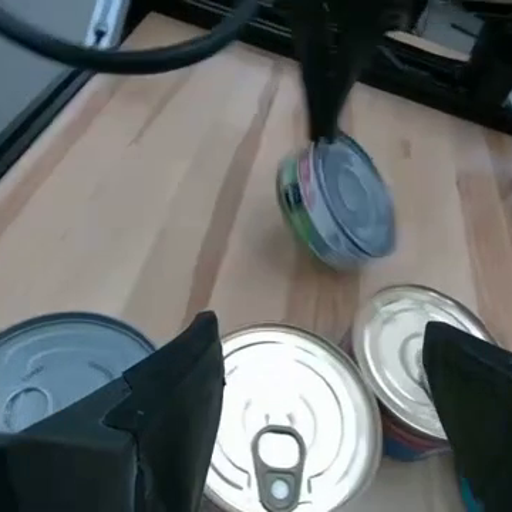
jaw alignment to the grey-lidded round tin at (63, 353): Left: 10.3 centimeters and down: 4.8 centimeters.
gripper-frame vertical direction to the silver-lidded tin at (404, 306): Down.
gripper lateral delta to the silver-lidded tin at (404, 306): Right: 5.2 centimeters.
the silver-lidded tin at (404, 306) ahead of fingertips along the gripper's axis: 12.6 centimeters.
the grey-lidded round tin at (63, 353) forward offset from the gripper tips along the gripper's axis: 6.9 centimeters.
